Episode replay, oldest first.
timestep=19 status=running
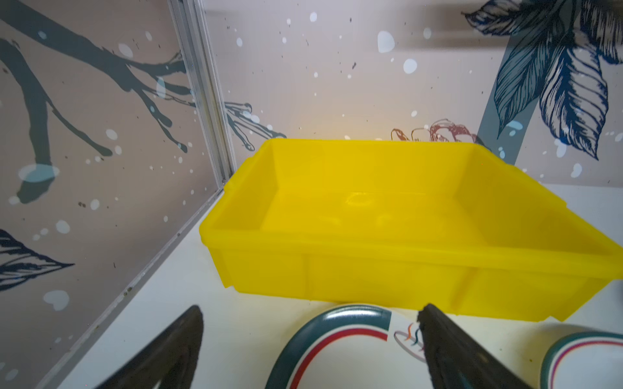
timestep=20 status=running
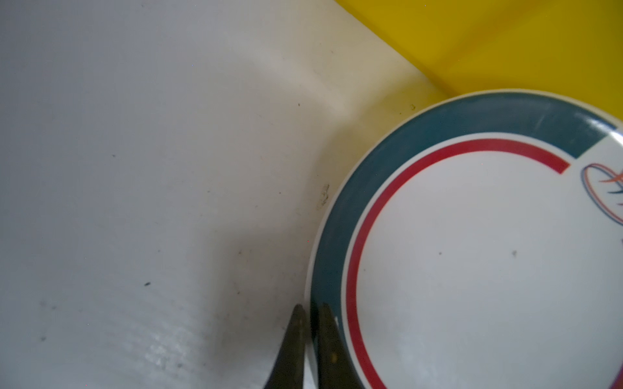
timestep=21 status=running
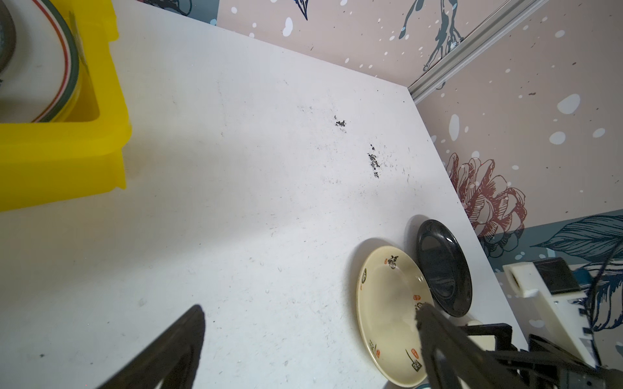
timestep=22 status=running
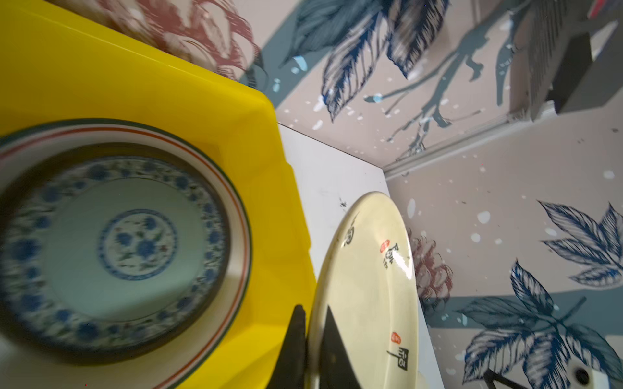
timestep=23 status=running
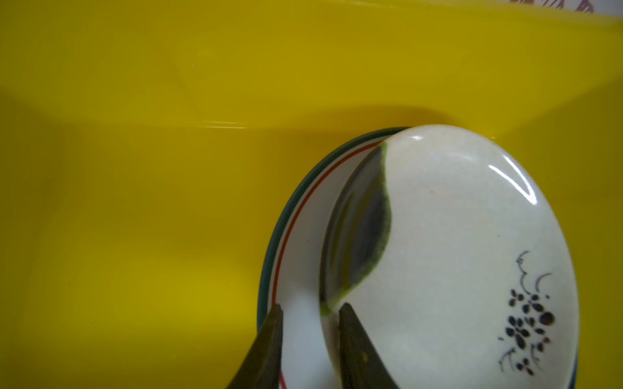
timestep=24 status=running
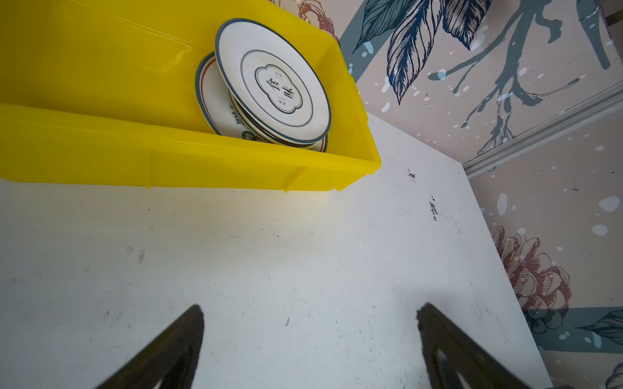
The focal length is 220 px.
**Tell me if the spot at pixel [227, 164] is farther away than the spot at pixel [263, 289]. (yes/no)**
No.

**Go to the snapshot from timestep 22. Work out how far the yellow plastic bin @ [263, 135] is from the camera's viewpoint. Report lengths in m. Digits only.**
0.241

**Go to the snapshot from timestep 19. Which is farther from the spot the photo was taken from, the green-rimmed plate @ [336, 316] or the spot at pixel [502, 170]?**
spot at pixel [502, 170]

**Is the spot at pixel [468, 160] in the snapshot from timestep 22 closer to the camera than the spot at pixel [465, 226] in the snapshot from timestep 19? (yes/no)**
No.

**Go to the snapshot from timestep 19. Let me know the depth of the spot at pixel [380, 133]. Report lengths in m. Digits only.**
0.467

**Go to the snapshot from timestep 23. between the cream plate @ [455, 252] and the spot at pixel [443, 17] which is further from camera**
cream plate @ [455, 252]

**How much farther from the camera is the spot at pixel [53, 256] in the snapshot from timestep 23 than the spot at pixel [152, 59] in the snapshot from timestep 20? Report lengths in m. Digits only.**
0.034

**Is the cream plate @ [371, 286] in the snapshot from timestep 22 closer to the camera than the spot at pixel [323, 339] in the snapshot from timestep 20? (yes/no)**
No.

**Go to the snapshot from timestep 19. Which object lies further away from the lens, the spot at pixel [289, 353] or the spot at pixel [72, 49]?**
spot at pixel [72, 49]

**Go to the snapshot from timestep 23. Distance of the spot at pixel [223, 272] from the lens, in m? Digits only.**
0.141

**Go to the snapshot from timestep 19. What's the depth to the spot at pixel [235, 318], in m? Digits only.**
0.236

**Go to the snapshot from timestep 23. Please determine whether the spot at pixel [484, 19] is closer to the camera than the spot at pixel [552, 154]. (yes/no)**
Yes.

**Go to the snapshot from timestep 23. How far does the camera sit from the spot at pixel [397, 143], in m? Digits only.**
0.117

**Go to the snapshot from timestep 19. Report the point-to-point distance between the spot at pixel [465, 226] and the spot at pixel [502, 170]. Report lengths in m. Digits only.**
0.092

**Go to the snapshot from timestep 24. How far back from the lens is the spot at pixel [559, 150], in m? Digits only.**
0.607

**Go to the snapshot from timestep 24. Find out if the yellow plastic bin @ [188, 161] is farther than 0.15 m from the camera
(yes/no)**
Yes.

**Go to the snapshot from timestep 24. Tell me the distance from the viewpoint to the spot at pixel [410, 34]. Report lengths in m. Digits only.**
0.428

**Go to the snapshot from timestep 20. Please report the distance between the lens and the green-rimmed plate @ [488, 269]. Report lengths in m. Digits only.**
0.111

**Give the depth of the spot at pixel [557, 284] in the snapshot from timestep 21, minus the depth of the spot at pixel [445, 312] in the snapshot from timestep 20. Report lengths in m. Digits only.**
0.108

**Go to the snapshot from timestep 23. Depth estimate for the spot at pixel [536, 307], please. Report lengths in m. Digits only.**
0.129

